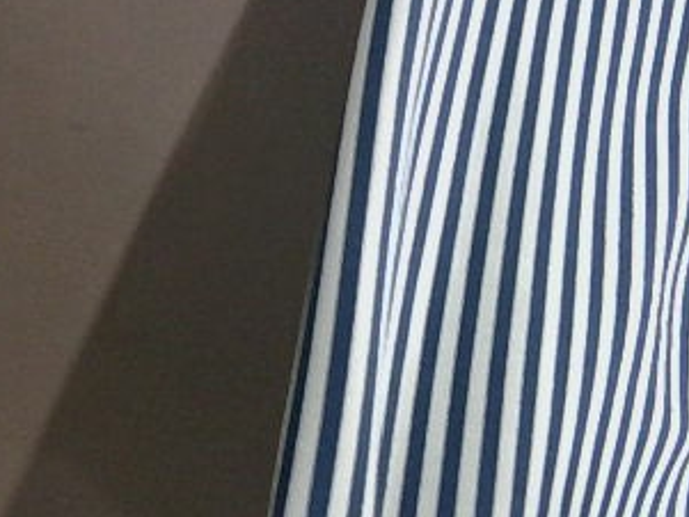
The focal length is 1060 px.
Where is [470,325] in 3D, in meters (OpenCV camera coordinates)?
(0.026, 0.014, 0.221)

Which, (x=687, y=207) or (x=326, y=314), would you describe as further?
(x=687, y=207)

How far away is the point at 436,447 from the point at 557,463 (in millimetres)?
29

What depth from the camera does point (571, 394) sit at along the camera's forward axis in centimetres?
22.9

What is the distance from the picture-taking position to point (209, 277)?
0.740 ft

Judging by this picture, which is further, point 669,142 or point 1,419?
point 669,142

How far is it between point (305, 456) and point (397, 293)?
45 mm

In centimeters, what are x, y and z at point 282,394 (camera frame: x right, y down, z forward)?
(-1.3, 2.9, 22.9)

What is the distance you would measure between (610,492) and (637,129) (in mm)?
80

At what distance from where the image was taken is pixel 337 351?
191mm

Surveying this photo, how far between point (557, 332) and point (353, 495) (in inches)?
2.60

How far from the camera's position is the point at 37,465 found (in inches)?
8.57

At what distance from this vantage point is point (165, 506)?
0.22 meters

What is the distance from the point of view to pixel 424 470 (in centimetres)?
21.3

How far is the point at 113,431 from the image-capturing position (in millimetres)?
221

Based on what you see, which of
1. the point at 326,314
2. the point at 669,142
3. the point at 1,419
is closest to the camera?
the point at 326,314

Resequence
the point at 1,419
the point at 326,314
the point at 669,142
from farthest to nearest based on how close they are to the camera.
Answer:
the point at 669,142 → the point at 1,419 → the point at 326,314

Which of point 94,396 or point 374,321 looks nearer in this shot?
point 374,321

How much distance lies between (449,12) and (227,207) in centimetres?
6.3

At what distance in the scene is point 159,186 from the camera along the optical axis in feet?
0.73

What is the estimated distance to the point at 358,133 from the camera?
21.5 cm

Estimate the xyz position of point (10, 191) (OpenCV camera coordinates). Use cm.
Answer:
(-6.9, -1.4, 21.6)

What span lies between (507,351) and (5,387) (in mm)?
104
